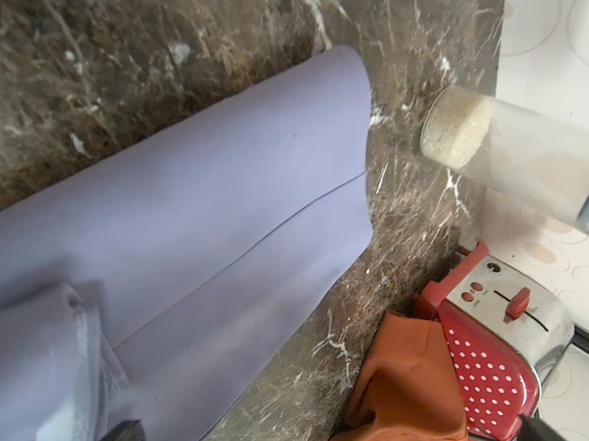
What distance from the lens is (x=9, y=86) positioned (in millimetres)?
124

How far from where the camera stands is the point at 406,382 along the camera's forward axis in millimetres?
490

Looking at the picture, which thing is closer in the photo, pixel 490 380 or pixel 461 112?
pixel 461 112

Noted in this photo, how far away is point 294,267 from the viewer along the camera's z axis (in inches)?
9.22

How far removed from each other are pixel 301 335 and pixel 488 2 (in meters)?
0.314

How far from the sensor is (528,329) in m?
0.461

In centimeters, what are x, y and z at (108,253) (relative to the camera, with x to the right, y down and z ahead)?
(-7.0, 1.2, 14.9)

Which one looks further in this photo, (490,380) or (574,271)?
(574,271)

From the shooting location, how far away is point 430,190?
40.0 centimetres

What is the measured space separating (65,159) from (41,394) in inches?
3.04

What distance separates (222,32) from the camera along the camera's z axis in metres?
0.161

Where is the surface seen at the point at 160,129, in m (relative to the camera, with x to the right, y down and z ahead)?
(-0.055, -0.036, 0.162)

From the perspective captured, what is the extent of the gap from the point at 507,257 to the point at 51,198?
32.17 inches

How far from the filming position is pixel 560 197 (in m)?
0.255

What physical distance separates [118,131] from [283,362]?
247 mm

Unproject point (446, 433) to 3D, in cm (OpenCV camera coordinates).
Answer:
(20.4, 26.7, 47.6)

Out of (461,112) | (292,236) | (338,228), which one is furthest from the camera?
(461,112)

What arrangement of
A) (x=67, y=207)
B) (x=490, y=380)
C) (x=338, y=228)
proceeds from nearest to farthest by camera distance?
(x=67, y=207), (x=338, y=228), (x=490, y=380)

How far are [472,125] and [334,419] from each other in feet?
1.395

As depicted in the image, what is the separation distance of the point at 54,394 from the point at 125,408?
53 mm

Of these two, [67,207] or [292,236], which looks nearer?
[67,207]

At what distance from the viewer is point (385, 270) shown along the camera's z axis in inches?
16.20

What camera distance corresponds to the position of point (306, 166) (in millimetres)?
194
